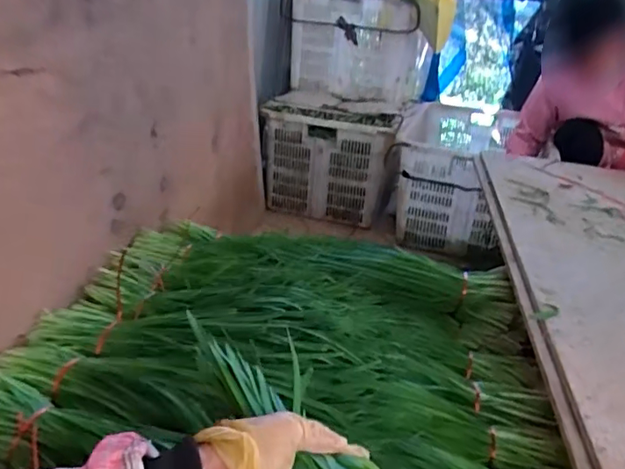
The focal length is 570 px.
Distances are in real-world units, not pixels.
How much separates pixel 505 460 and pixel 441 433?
0.095m

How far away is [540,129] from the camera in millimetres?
1688

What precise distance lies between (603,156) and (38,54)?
150.2 cm

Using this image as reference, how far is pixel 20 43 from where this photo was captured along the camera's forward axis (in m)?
0.721

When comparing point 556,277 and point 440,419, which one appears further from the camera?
point 556,277

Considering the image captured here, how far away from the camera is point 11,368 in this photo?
68.7 centimetres

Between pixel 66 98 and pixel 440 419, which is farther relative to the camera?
pixel 66 98

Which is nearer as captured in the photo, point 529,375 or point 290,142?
point 529,375

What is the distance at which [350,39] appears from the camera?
70.07 inches

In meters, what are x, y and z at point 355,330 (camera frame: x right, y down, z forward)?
(0.059, 0.131, 0.770)

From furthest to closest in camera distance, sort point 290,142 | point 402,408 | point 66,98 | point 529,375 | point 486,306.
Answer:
point 290,142, point 486,306, point 529,375, point 66,98, point 402,408

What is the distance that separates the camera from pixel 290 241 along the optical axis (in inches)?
40.21

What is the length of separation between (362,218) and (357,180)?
0.137 metres

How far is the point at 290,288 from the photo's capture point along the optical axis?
0.815 meters

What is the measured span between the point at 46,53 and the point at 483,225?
1.244m

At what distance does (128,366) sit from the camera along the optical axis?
67.5cm

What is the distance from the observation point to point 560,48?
154.0 centimetres

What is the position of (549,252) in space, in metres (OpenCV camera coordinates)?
(0.394, 0.030, 0.943)

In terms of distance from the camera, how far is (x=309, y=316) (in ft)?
2.479

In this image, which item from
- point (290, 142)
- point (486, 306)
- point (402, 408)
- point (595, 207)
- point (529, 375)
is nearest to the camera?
point (402, 408)

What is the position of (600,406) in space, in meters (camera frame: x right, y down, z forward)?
(0.302, 0.180, 0.593)

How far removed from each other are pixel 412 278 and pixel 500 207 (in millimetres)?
266

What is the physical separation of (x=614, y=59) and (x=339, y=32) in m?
0.786
